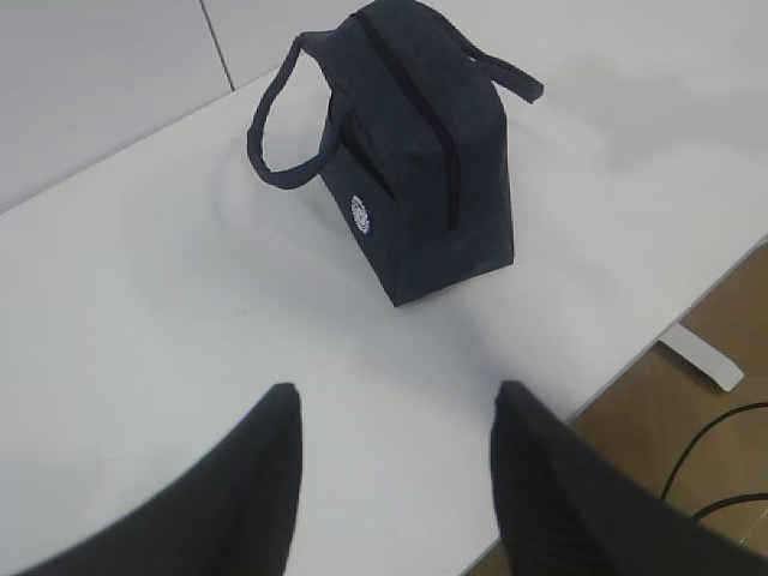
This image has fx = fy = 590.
Operator: What's the camera depth reading for the bag fabric seen at (427, 195)?
1. 44.2 cm 2. 74.4 cm
Robot: 1. 44.2 cm
Operator: Checking alignment with the bag fabric seen at (427, 195): does the arm go left or right?
1. right 2. left
Robot: 1. right
